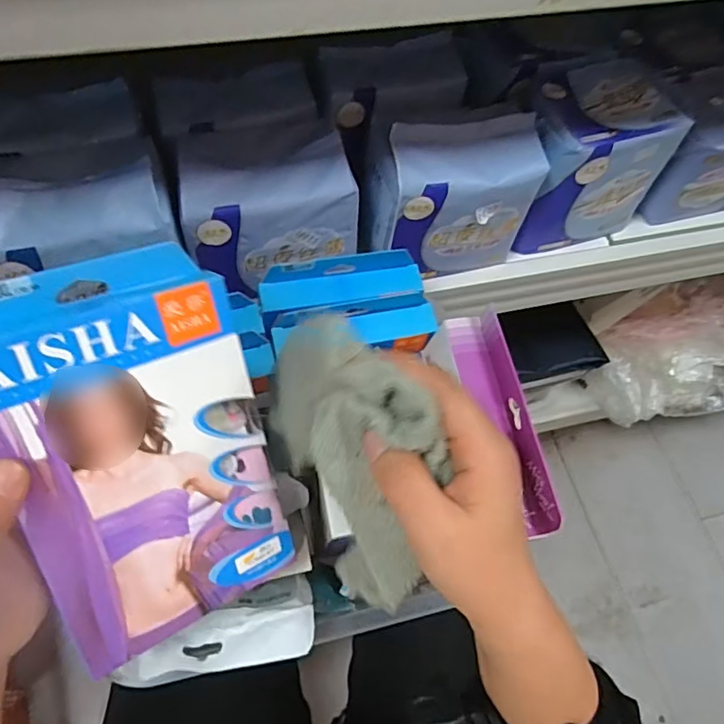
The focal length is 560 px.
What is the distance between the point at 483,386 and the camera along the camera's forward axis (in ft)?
1.22

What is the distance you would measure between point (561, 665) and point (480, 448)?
11.4 cm

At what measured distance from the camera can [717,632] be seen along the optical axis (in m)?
0.93

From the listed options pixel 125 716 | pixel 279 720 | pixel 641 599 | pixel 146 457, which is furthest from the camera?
pixel 641 599

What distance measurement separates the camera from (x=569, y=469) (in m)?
1.06

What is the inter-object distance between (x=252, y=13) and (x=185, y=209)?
0.477 ft

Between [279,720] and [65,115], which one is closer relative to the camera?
[65,115]

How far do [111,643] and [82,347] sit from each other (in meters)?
0.16

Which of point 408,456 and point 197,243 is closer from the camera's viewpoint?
point 408,456

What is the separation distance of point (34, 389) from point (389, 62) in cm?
36.7

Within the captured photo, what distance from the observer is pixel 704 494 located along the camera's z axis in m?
1.02

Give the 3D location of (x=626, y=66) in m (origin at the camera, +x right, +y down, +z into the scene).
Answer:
(0.220, -0.245, 0.464)

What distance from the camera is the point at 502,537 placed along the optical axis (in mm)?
256

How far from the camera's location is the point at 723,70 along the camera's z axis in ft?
1.63

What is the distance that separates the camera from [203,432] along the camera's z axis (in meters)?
0.29

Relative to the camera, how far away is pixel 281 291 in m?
0.41

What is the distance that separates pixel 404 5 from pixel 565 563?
0.97 meters

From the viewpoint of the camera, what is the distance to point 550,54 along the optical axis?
0.46 meters

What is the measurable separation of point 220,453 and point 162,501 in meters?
0.04

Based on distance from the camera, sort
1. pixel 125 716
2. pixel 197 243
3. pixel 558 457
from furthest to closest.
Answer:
pixel 558 457 → pixel 125 716 → pixel 197 243

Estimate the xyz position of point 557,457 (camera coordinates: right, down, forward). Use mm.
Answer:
(376, 184, 1073)

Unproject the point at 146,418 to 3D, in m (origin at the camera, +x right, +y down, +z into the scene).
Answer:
(-0.108, 0.028, 0.280)

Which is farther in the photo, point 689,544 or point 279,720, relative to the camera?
point 689,544
